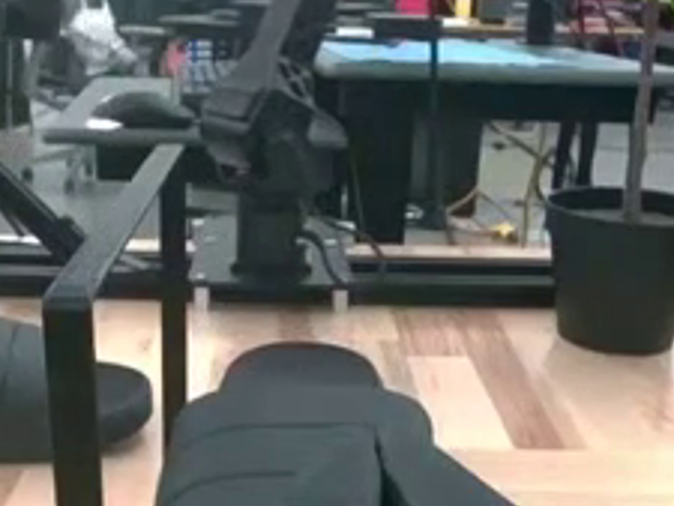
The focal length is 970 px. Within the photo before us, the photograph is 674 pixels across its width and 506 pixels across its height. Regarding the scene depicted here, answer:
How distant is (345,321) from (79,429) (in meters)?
0.508

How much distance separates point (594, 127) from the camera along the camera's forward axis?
47.65 inches

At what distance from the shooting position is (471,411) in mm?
583

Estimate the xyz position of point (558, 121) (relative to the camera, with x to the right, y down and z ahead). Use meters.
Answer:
(0.265, -0.158, 1.203)

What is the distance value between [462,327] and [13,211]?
1.151ft

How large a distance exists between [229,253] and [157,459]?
30.3 cm

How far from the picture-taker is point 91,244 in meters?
0.245

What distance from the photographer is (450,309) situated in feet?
2.477

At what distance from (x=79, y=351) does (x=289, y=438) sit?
4.85 inches

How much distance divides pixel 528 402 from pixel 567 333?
0.404 feet

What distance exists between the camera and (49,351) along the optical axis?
20.7 cm

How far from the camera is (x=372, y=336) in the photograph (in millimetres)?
692

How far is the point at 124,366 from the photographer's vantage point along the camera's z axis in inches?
22.70

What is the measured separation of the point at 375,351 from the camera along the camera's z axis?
667 millimetres

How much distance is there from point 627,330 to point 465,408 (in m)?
0.160

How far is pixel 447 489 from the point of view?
0.087 metres

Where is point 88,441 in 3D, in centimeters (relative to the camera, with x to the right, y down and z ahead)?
(-5.6, 4.3, 21.5)

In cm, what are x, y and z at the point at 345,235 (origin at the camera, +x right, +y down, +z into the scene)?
(0.6, -1.5, 86.5)
